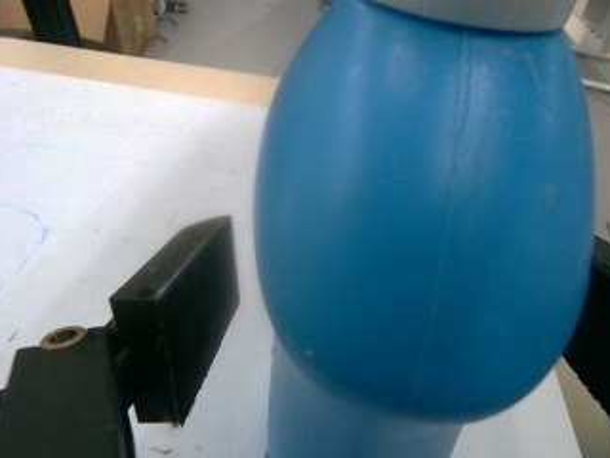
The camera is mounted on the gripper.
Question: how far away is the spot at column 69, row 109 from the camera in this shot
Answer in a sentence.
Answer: Seen from the camera, the spot at column 69, row 109 lies at a depth of 0.382 m.

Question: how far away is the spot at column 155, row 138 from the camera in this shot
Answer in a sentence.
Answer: Seen from the camera, the spot at column 155, row 138 lies at a depth of 0.355 m.

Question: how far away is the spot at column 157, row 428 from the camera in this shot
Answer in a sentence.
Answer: Seen from the camera, the spot at column 157, row 428 lies at a depth of 0.181 m.

